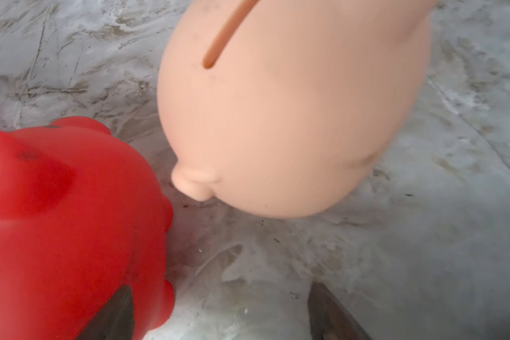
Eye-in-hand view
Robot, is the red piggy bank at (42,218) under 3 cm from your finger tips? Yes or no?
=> no
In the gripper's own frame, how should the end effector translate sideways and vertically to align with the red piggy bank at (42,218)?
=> left by 6.2 cm, then up by 2.6 cm
